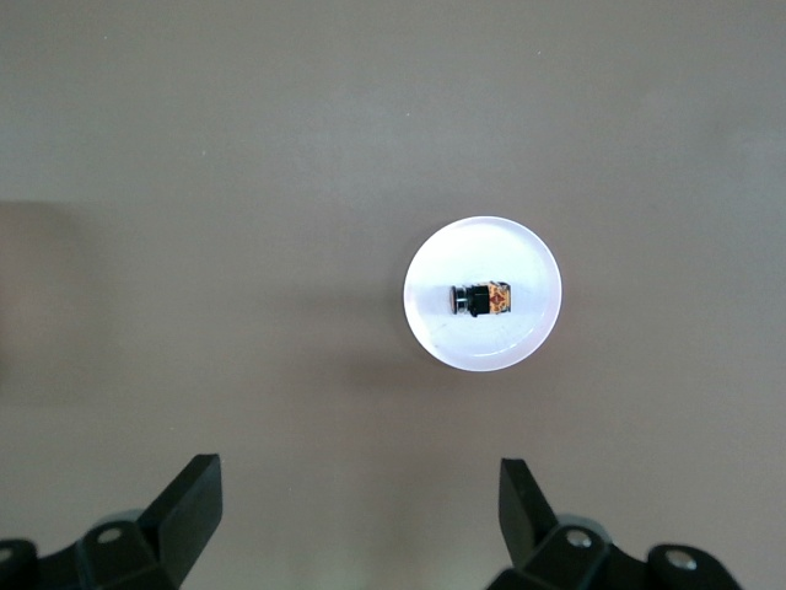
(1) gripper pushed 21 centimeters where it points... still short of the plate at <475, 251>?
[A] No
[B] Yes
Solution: B
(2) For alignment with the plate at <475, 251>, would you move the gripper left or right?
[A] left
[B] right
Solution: B
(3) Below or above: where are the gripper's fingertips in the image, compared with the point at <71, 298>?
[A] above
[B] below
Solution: B
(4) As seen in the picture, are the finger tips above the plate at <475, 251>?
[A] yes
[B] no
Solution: B
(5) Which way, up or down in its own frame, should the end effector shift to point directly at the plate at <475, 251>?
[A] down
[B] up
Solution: B
